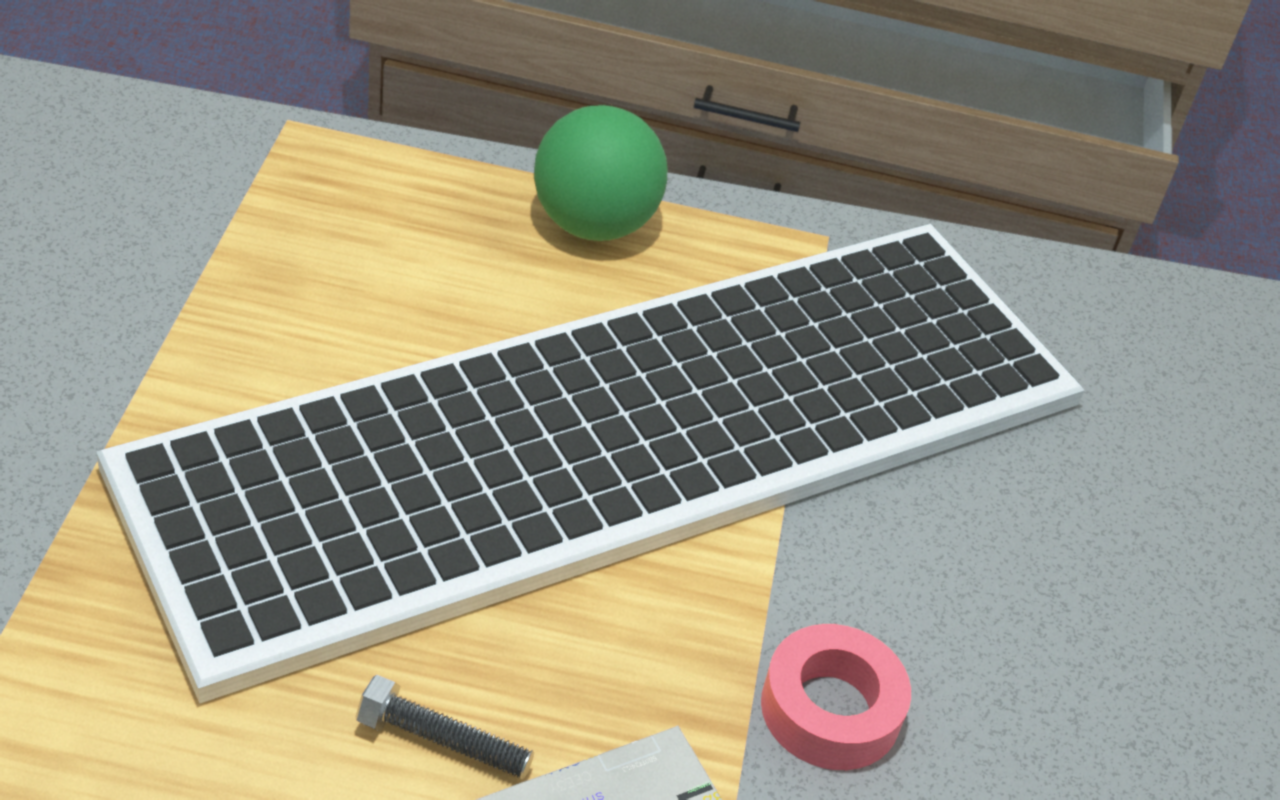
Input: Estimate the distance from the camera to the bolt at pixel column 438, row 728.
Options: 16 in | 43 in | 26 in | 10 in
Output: 26 in
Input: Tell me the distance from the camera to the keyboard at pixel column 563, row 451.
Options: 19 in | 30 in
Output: 30 in
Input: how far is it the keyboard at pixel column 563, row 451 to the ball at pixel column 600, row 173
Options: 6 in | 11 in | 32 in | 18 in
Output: 6 in
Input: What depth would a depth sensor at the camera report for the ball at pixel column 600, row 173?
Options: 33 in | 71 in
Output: 33 in
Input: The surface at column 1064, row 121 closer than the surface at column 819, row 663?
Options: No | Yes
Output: No
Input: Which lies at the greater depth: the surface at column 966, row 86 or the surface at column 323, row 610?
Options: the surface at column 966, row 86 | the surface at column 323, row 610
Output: the surface at column 966, row 86
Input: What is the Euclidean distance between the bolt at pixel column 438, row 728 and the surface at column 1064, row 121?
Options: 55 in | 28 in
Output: 55 in
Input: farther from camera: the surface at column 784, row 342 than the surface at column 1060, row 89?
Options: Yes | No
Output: No
